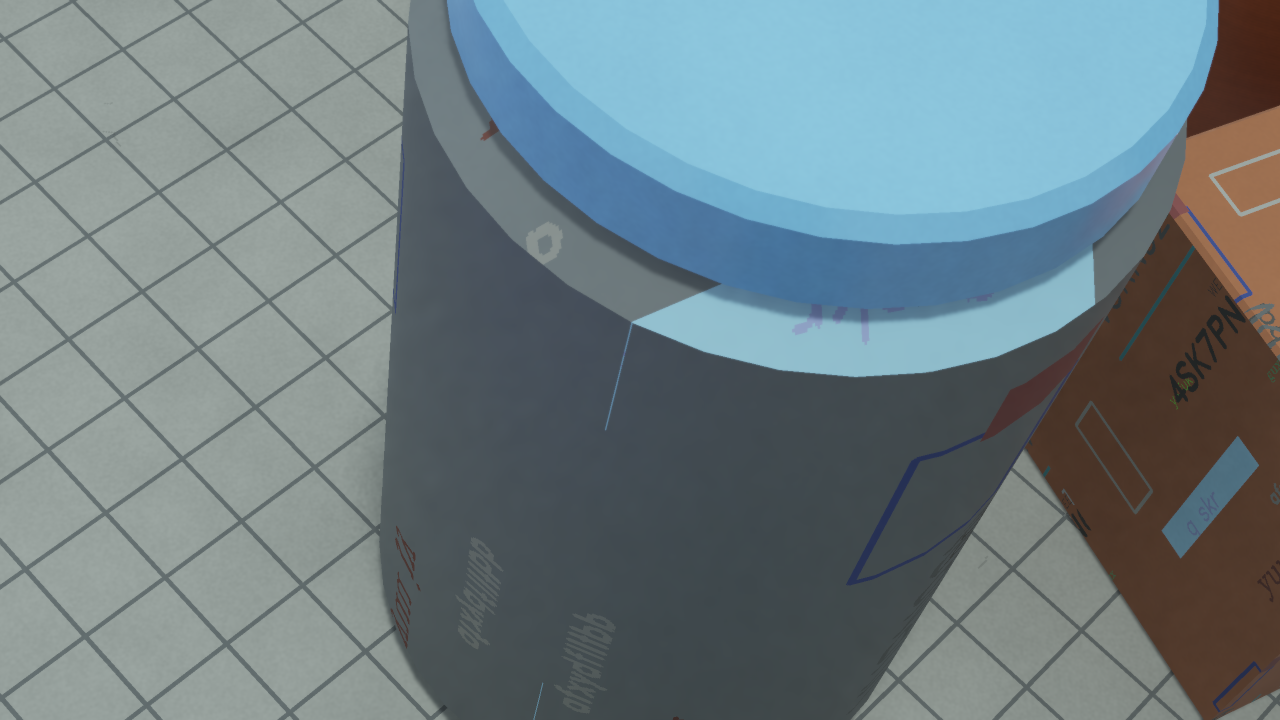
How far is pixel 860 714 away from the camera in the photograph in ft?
1.044

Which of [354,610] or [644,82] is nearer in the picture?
[644,82]

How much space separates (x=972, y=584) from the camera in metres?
0.334

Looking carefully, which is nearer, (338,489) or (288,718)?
(288,718)

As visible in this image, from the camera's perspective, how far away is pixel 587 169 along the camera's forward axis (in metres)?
0.186

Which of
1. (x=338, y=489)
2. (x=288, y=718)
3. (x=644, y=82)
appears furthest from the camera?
(x=338, y=489)

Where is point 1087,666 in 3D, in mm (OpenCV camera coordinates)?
(77, 52, 329)

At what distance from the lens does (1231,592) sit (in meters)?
0.307

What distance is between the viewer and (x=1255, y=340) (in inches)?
11.07

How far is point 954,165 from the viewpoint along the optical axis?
0.604 feet

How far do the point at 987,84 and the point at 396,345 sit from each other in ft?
0.313

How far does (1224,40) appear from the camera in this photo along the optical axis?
365 millimetres

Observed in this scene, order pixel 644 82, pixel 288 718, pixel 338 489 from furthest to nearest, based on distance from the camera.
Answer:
pixel 338 489, pixel 288 718, pixel 644 82

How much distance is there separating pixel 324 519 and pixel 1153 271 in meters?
0.141

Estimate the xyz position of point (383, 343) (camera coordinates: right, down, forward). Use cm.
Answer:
(-4.6, -0.3, 34.3)

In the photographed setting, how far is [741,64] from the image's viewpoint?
187 millimetres

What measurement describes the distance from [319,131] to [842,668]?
0.518 ft

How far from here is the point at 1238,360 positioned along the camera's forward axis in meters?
0.286

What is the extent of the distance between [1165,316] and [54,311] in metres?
0.189

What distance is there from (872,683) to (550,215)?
0.424 ft

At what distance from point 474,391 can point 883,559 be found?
5.5 centimetres

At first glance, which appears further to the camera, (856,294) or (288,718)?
(288,718)

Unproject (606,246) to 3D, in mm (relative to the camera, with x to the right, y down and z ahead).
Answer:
(-3, -11, 193)
